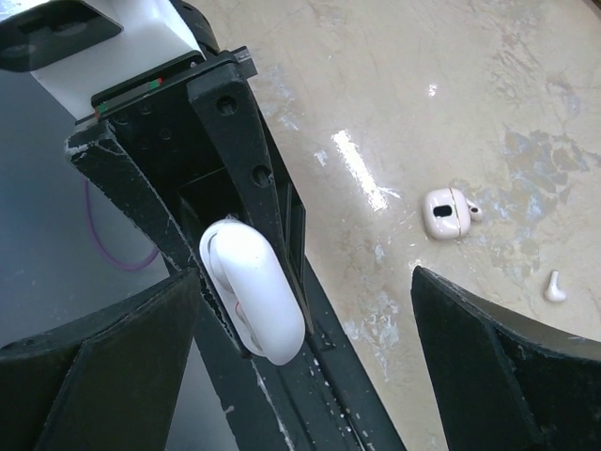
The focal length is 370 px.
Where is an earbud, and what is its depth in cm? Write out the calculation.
Location: (554, 293)
Opposite edges: (549, 278), (557, 302)
Size in the image = √((557 - 549)² + (302 - 278)²) = 25 px
Actual size ≈ 2.4 cm
Depth = focal length × actual size / size in the image = 370 × 2.4 / 25 = 35.5 cm
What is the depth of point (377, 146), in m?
0.431
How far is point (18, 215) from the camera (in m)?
0.474
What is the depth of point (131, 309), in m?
0.097
